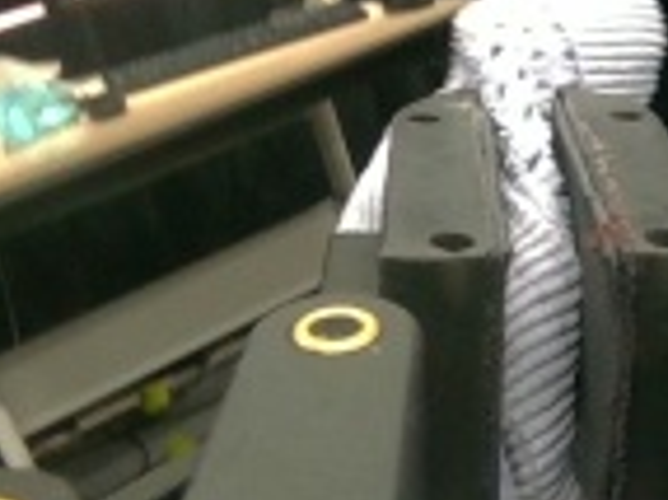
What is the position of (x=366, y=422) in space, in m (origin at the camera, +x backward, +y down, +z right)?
(-0.069, 0.012, 0.002)

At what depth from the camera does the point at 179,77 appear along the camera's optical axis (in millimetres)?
1611

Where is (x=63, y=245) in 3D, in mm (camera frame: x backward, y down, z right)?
(-1863, -8, -469)

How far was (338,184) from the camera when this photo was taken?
76.83 inches

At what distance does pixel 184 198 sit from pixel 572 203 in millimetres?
1896

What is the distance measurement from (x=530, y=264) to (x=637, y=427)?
0.065ft

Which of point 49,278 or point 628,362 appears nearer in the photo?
point 628,362

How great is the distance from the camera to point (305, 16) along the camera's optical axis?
172.8 cm

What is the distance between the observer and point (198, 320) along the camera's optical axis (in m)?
1.93

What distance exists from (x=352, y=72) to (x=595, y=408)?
1327 millimetres

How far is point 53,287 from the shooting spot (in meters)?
1.85

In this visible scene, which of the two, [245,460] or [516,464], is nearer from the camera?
[245,460]

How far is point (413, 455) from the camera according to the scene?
67 mm

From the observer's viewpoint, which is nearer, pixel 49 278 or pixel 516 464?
pixel 516 464

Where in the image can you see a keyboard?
[221, 44]

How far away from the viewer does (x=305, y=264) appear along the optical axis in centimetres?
202.4

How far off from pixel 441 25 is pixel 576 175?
143.0 centimetres

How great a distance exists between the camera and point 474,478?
0.09 m
